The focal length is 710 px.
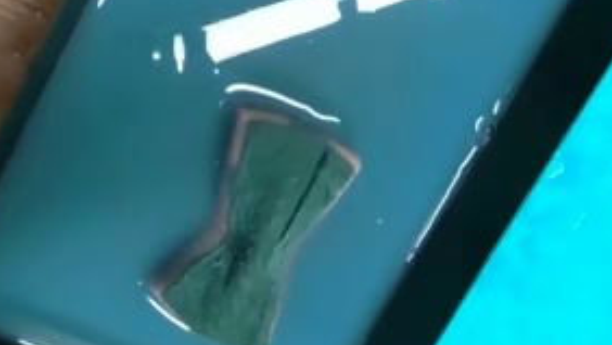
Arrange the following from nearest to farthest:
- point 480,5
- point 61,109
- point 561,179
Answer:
point 61,109
point 480,5
point 561,179

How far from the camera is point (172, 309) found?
27.2 centimetres

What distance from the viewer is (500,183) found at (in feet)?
0.96

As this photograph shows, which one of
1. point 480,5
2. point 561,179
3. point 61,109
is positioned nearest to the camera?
point 61,109

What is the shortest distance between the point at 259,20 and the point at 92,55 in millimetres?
64

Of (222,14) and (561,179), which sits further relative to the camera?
(561,179)

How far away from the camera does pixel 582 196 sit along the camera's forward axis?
330 mm

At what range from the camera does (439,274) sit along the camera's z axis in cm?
29.9

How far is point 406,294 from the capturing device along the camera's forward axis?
0.31 metres

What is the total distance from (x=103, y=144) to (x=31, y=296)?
0.226 feet

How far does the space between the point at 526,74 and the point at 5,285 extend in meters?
0.23

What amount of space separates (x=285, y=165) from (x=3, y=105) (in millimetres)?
109

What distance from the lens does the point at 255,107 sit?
27.8 centimetres

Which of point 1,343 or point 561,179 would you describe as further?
point 561,179

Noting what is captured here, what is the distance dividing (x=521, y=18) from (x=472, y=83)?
33mm

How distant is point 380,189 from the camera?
0.987ft

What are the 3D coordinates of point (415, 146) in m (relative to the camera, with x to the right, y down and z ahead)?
(0.045, -0.011, 0.299)

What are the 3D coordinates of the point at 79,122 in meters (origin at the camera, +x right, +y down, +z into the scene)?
(-0.086, -0.019, 0.262)

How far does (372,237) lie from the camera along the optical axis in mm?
306

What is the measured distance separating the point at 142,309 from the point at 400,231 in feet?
0.38

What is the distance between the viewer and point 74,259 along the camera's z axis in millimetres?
275

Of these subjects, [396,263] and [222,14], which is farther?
[396,263]

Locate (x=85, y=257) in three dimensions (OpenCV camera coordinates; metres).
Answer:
(-0.088, 0.034, 0.276)
